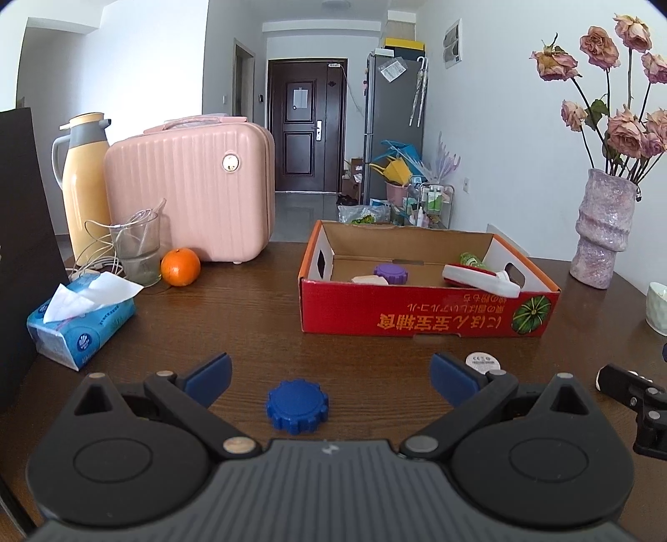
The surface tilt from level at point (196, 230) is 88 deg.
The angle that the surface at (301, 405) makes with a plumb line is 88 deg.
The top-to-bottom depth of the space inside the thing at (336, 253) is 6.9 centimetres.
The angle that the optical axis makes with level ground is 25 deg.
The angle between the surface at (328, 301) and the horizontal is 86 deg.
